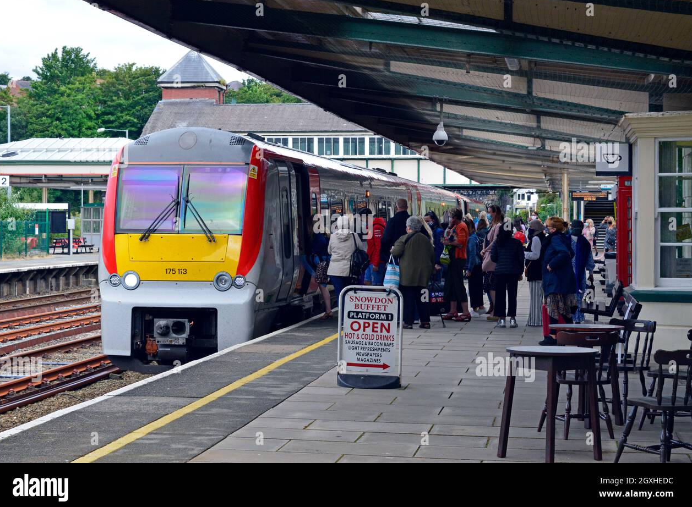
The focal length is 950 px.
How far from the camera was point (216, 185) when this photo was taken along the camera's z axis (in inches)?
483

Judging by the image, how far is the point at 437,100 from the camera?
15473mm

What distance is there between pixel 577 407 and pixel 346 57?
6749 mm

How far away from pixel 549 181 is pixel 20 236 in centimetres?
2204

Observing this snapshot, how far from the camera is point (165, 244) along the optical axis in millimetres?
11993

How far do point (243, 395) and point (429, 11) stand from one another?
171 inches

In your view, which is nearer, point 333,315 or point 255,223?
point 255,223

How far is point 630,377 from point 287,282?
541 centimetres

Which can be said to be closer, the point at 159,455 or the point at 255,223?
the point at 159,455

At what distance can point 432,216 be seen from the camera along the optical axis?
54.5 feet

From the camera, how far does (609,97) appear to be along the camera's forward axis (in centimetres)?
1319

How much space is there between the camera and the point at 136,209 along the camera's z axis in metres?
12.2

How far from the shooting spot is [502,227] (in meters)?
13.8

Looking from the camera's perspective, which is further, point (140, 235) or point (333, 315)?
point (333, 315)

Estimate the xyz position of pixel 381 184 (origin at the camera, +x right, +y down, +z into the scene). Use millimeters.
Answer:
(895, -1729, 23763)

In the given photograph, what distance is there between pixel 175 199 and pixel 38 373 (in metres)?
3.20

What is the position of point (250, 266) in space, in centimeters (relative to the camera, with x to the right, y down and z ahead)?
(-121, 17, 1195)

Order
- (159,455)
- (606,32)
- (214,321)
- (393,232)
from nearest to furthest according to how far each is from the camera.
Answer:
(159,455) < (606,32) < (214,321) < (393,232)

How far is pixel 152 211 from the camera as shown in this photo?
1212 centimetres

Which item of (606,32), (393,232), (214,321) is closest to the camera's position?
(606,32)

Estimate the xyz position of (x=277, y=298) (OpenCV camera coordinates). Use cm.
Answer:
(-96, 64, 1331)

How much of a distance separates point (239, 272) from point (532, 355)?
624 centimetres

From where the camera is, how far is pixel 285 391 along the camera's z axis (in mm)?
8831
